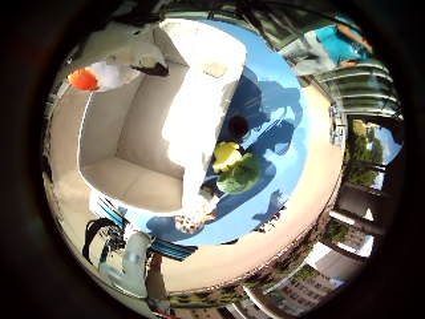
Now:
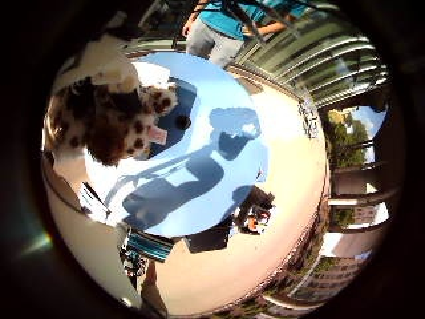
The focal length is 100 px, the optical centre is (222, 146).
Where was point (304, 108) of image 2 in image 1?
[335, 112]
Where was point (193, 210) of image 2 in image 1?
[229, 225]
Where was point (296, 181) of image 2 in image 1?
[310, 185]
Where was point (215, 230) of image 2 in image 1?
hidden
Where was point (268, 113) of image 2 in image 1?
hidden
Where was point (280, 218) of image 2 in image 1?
[285, 218]
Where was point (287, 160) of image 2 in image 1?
[308, 163]
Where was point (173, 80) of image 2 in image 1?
hidden
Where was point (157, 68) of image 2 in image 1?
[220, 34]
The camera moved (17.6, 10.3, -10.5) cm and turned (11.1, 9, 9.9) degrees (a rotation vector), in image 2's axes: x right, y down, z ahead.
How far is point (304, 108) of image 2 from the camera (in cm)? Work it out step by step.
In image 1: (335, 112)
Lens distortion: too large to triangulate
Depth ≈ 346.8 cm
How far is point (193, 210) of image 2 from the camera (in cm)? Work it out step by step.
In image 1: (229, 225)
Lens distortion: too large to triangulate
Depth ≈ 39.9 cm
